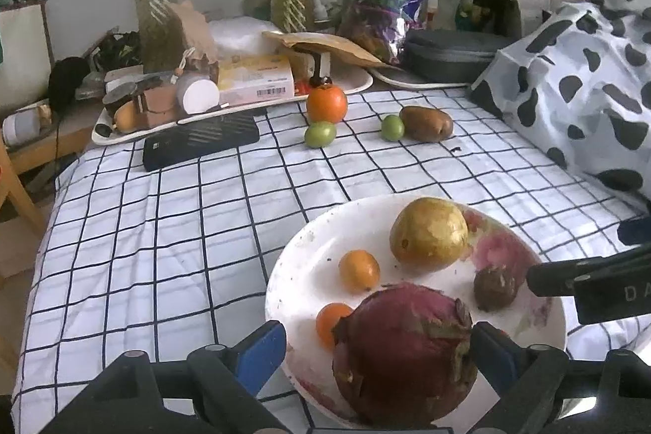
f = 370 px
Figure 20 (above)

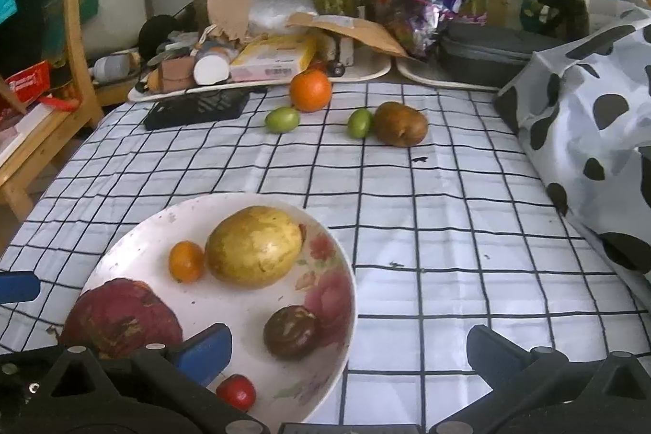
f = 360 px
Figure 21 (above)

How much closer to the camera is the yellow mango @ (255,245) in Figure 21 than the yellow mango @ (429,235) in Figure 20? 38 millimeters.
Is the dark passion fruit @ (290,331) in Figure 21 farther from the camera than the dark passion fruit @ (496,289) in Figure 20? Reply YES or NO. NO.
